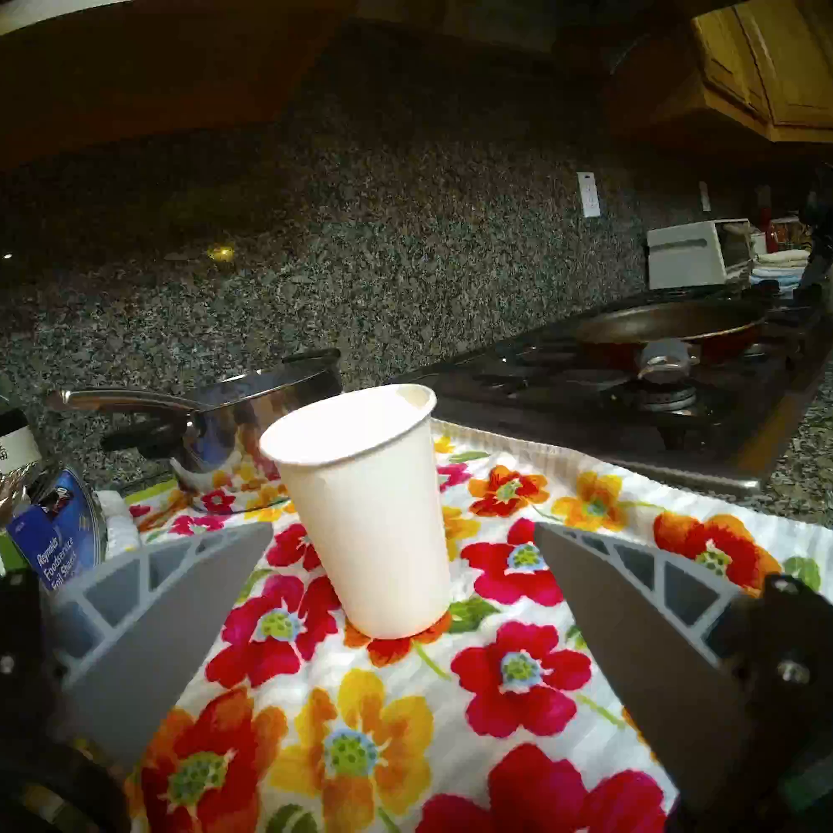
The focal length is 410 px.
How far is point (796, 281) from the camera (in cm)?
76.2
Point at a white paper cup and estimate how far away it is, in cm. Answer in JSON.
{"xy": [354, 458], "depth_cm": 14.9}
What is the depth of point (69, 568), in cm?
23.2
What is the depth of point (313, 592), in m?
0.234
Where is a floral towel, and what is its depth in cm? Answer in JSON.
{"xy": [478, 724], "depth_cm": 13.9}
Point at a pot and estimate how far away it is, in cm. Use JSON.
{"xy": [209, 429], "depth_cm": 33.3}
